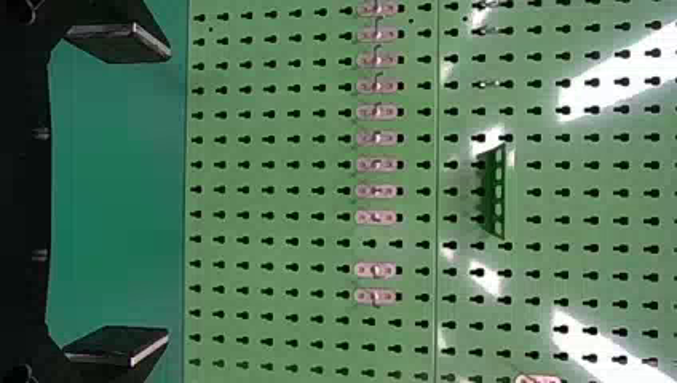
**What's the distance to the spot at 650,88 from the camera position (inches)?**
approx. 23.9 inches

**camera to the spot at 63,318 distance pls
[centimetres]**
approx. 46.7 centimetres

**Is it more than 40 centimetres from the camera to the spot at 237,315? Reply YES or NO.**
YES

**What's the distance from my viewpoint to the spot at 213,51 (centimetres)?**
approx. 69.4 centimetres

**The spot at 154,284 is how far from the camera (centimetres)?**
approx. 62.3 centimetres

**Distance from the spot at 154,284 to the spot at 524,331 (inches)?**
approx. 26.9 inches

